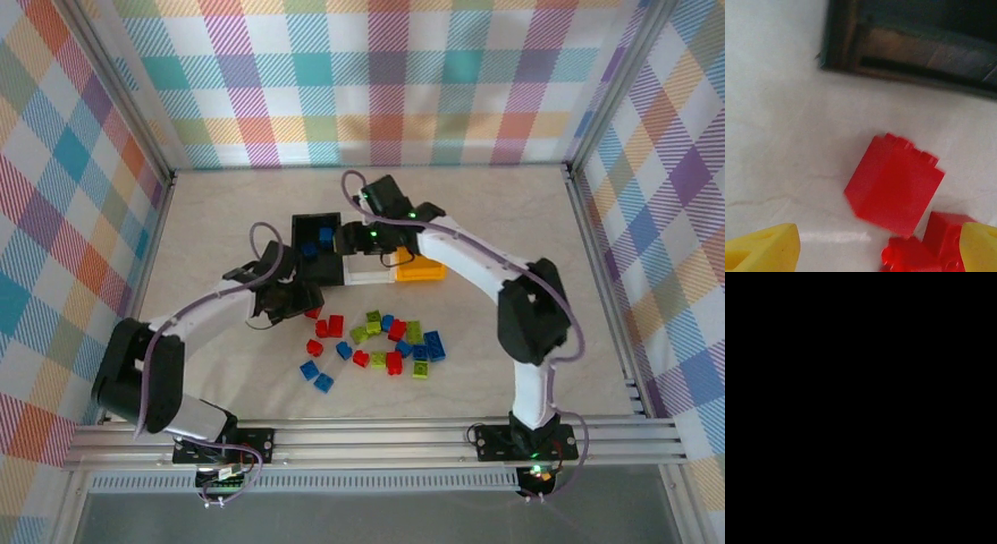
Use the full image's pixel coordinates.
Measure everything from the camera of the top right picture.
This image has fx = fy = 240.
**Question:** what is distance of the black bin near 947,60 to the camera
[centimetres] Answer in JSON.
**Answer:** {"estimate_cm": 9.9}

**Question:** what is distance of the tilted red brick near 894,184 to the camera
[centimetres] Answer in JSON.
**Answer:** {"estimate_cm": 11.0}

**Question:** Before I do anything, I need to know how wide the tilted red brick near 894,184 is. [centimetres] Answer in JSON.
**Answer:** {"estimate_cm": 4.3}

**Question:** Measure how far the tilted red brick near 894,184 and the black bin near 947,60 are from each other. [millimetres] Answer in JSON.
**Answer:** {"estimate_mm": 59}

